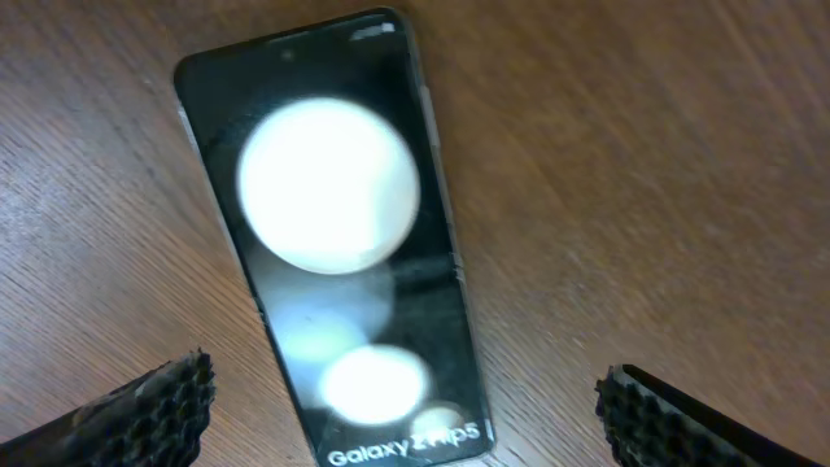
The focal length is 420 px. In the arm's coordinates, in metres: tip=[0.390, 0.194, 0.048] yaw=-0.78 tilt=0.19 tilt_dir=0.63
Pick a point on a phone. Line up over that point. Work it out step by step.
Phone: pixel (306, 105)
Spot straight below the gripper: (408, 290)
Offset right in the picture ≈ -0.031 m
Offset up in the picture ≈ 0.062 m
Picture right, in the arm's axes = (cos(yaw), sin(yaw)) = (cos(-0.78), sin(-0.78)) = (0.711, -0.703)
Picture up, in the arm's axes = (-sin(yaw), cos(yaw)) = (0.703, 0.711)
Move = offset right × picture right + offset up × picture up = -0.031 × (0.711, -0.703) + 0.062 × (0.703, 0.711) = (0.022, 0.066) m
Target = tip + move = (0.390, 0.194) + (0.022, 0.066) = (0.412, 0.260) m
Length of the move = √(0.022² + 0.066²) = 0.070 m
Lined up to begin with (within 0.02 m)? 0.070 ≥ 0.02, so no
